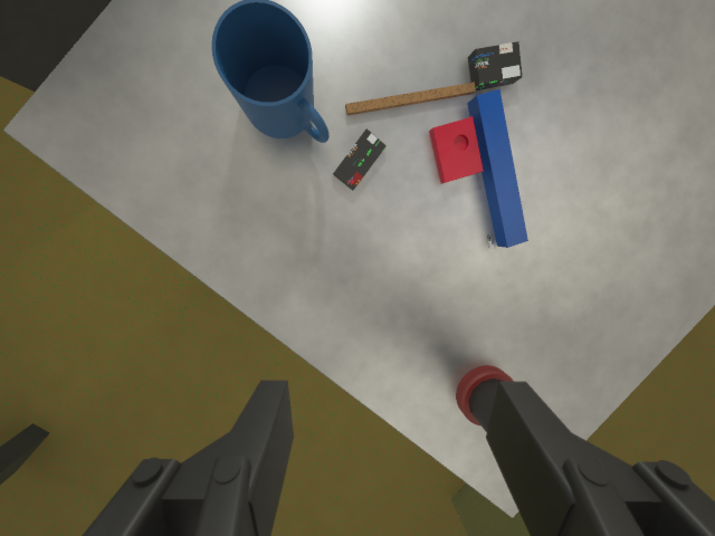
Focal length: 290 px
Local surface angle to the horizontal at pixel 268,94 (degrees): 0°
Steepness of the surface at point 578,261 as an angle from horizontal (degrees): 0°
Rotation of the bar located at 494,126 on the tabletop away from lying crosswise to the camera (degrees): 73°
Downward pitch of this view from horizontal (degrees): 78°
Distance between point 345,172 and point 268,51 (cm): 15 cm
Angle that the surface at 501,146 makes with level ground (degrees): 0°
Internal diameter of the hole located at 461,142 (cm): 2 cm
